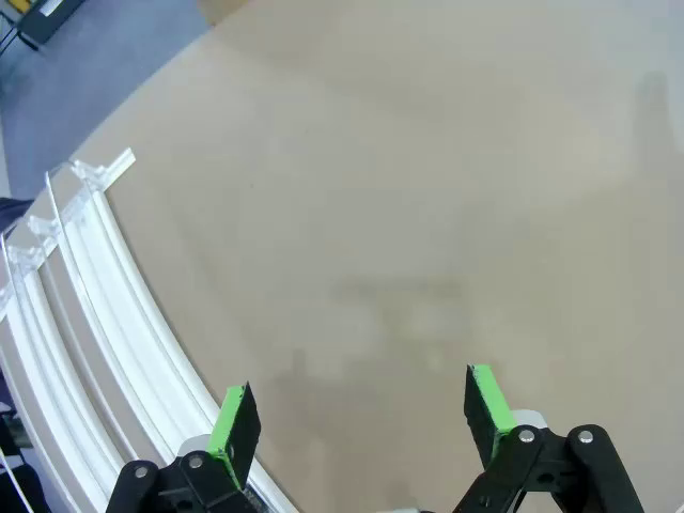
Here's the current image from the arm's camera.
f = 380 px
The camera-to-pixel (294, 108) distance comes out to 27.4 cm.
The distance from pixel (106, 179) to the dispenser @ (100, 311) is 11.7 cm.
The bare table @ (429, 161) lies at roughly 25.5 cm from the camera.
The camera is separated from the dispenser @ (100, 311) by 27.2 cm.
